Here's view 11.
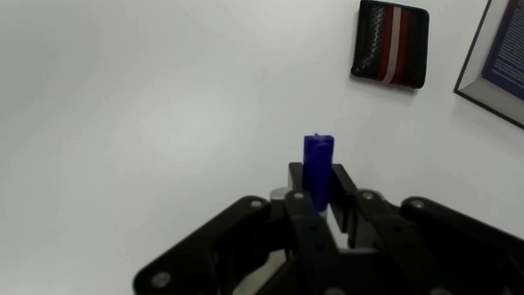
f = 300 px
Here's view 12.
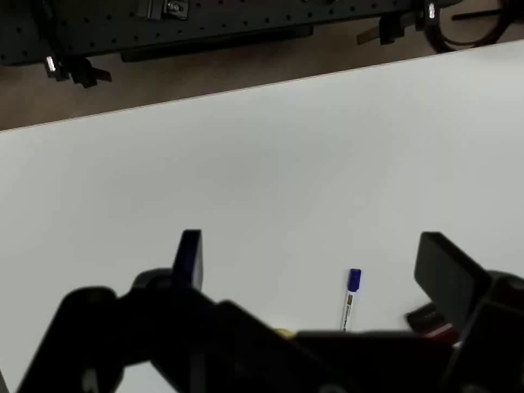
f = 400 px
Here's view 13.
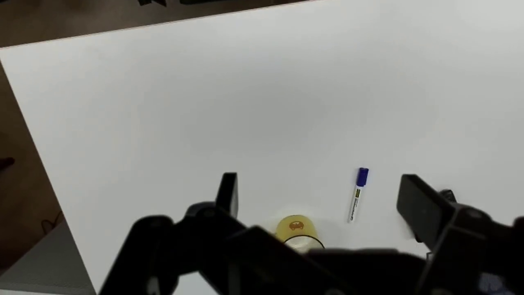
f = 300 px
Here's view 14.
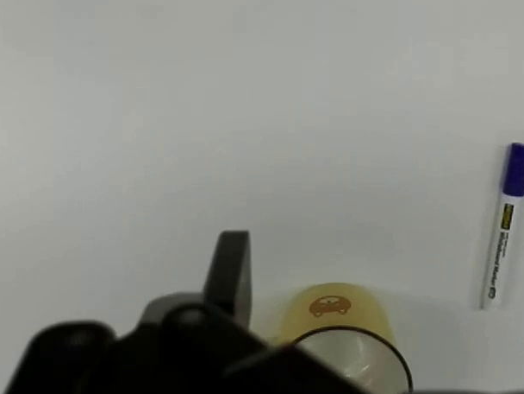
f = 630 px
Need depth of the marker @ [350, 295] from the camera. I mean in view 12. 71.3cm.
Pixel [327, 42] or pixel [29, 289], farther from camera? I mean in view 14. Pixel [29, 289].
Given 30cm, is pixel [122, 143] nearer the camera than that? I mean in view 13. Nope.
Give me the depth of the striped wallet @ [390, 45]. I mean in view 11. 36.3cm.
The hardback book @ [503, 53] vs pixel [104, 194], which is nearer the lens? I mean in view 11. Pixel [104, 194].
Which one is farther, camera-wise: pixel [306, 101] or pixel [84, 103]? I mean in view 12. Pixel [84, 103].
